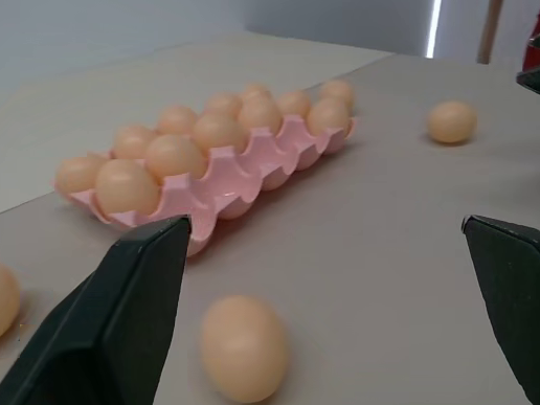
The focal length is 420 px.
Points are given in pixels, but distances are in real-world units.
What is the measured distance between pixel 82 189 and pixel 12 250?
0.060 meters

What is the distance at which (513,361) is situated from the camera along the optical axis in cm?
8.0

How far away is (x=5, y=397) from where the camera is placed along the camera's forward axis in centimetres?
5.6

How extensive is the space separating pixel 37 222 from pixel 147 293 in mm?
276

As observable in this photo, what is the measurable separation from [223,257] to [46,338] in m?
0.199

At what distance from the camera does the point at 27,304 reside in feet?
0.770

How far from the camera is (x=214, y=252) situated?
266 millimetres

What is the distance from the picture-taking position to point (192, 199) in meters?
0.277

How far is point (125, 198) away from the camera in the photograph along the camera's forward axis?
0.866 feet

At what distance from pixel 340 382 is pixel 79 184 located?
0.211 meters

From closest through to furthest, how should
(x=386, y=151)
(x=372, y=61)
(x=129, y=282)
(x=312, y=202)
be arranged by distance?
1. (x=129, y=282)
2. (x=312, y=202)
3. (x=386, y=151)
4. (x=372, y=61)

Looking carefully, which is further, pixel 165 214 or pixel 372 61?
pixel 372 61

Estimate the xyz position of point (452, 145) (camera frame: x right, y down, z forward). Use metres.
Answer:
(0.173, -0.054, 0.385)

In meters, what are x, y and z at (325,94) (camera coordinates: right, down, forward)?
(0.061, -0.117, 0.449)

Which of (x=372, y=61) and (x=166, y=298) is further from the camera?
(x=372, y=61)

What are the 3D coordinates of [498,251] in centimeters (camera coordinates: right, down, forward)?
(4.9, 1.1, 8.6)

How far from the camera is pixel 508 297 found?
82 mm

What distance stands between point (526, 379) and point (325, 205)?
235 mm

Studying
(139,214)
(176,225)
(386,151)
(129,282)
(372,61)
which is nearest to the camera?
(129,282)

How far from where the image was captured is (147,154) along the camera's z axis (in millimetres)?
295

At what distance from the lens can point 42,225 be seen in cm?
30.2

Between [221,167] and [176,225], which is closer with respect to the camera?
[176,225]

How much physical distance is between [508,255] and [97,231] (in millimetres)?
271
